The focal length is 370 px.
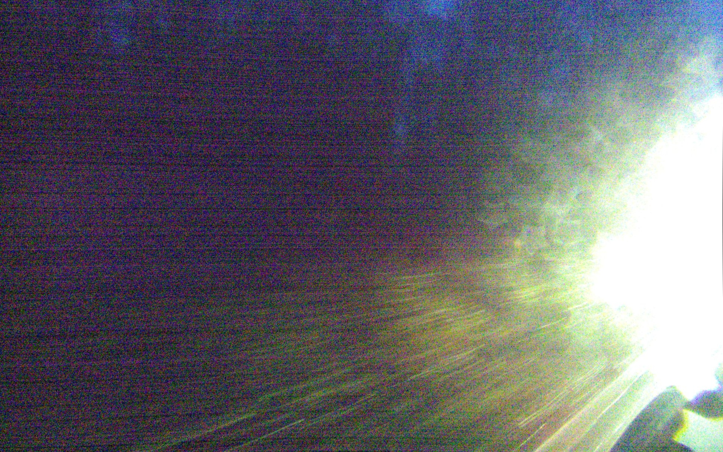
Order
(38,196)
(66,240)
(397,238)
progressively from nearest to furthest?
(66,240), (38,196), (397,238)

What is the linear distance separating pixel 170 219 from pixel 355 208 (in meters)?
3.00

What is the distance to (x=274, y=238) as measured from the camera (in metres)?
4.28

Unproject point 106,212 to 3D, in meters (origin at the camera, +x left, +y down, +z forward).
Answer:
(2.60, -0.09, 3.90)

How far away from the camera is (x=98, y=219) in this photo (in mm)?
3646

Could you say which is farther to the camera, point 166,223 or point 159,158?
point 159,158

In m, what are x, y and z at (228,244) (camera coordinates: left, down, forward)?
(1.34, 0.23, 3.89)

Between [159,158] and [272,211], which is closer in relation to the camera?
[272,211]

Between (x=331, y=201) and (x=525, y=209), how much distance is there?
8044mm

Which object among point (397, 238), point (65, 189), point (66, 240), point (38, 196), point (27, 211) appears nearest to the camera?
point (66, 240)

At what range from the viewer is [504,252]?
20.9ft

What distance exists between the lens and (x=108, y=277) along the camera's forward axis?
2986 mm

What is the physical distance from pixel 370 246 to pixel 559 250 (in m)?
4.82

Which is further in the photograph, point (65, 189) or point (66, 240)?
point (65, 189)

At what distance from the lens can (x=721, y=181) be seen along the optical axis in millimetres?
45134

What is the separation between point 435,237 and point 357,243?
168cm

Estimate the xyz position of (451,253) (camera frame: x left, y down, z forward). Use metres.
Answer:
(-1.43, 0.46, 5.62)

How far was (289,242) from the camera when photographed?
4.31 metres

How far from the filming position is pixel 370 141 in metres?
9.79

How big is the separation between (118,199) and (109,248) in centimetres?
139

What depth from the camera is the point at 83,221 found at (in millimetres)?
3529

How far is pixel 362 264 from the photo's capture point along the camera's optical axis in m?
4.42

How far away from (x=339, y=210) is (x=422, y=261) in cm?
161
